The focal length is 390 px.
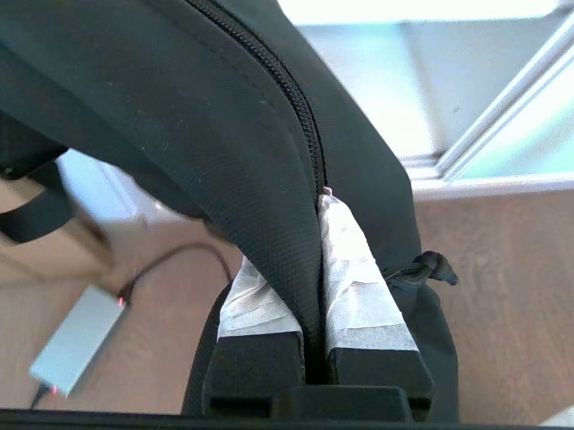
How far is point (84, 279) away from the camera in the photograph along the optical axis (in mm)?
930

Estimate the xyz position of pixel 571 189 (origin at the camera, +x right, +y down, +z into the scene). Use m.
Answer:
(0.839, -0.077, 1.196)

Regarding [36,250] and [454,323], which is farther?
[454,323]

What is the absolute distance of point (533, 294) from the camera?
3.467 ft

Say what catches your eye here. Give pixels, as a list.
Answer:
- floppy black fabric bag (168, 101)

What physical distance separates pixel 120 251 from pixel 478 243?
0.955 metres

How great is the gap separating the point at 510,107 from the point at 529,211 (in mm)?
472

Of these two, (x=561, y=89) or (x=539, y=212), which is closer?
(x=561, y=89)

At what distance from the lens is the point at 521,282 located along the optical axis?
1066 mm

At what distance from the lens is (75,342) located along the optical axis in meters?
0.813

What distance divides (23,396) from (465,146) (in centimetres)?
117.5

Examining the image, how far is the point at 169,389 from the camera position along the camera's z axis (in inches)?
33.68

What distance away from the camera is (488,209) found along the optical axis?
1.138 metres

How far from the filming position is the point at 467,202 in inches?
44.83

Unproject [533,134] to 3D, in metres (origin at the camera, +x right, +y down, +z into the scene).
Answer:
(0.546, -0.179, 0.896)

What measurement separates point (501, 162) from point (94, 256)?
0.998 meters

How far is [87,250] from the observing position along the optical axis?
780 millimetres
